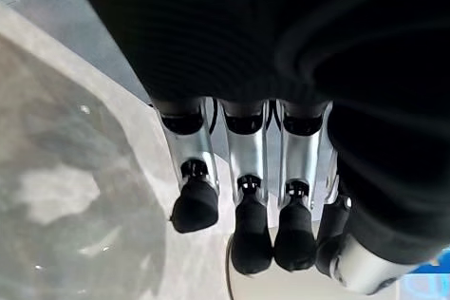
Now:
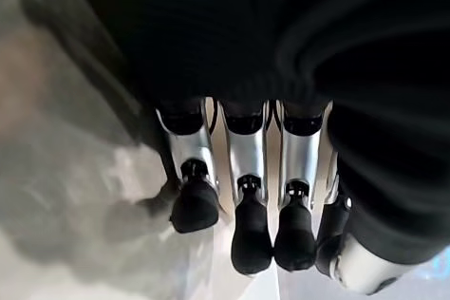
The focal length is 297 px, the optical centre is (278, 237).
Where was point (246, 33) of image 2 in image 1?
on the gripper
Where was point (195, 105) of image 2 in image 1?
on the gripper
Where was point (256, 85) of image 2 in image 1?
on the gripper
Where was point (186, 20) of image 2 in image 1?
on the gripper
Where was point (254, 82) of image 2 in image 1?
on the gripper
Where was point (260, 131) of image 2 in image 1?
on the gripper
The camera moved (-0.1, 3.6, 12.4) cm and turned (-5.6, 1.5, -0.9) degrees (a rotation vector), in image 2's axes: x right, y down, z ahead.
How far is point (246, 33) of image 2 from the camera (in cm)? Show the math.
In image 1: it moves with the camera, so can't triangulate
Depth ≈ 5.8 cm
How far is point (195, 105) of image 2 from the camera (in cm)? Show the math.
In image 1: it moves with the camera, so can't triangulate
Depth ≈ 11.2 cm
